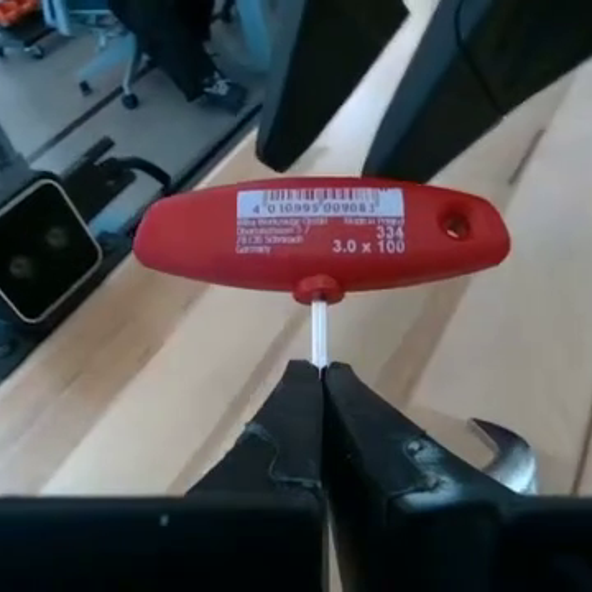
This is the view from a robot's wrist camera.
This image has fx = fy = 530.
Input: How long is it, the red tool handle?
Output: Around 7.8 cm
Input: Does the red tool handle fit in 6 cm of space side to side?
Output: Yes
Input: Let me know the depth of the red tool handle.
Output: Around 10.7 cm
